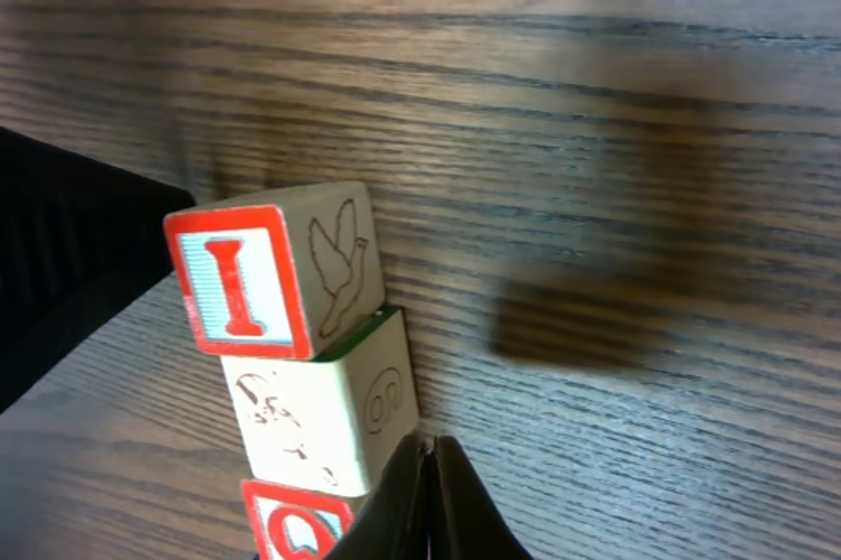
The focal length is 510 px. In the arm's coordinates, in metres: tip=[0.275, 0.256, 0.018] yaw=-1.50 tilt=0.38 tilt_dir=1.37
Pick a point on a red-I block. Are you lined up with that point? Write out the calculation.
Red-I block: pixel (277, 273)
Where the gripper would land: (468, 390)
Error right in the image: about -0.029 m
Error up in the image: about 0.035 m
Image right, in the arm's axes = (cos(yaw), sin(yaw)) = (cos(-1.50), sin(-1.50)) = (0.071, -0.997)
Image up, in the arm's axes = (-sin(yaw), cos(yaw)) = (0.997, 0.071)
Move = error right * image right + error up * image up = -0.029 * (0.071, -0.997) + 0.035 * (0.997, 0.071) = (0.033, 0.031) m
Goal = tip + move = (0.275, 0.256) + (0.033, 0.031) = (0.308, 0.287) m
Length of the move = sqrt(0.033^2 + 0.031^2) = 0.045 m
Lined up (within 0.02 m)? 0.045 >= 0.02, so no
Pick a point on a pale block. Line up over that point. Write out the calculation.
Pale block: pixel (323, 413)
Where the gripper would land: (468, 390)
Error right in the image: about -0.022 m
Error up in the image: about 0.008 m (measured parallel to the ground, though from here the point appears below the landing spot)
Image right, in the arm's axes = (cos(yaw), sin(yaw)) = (cos(-1.50), sin(-1.50)) = (0.071, -0.997)
Image up, in the arm's axes = (-sin(yaw), cos(yaw)) = (0.997, 0.071)
Move = error right * image right + error up * image up = -0.022 * (0.071, -0.997) + 0.008 * (0.997, 0.071) = (0.006, 0.023) m
Goal = tip + move = (0.275, 0.256) + (0.006, 0.023) = (0.281, 0.279) m
Length of the move = sqrt(0.006^2 + 0.023^2) = 0.024 m
Lined up before moving (within 0.02 m)? 0.024 >= 0.02, so no
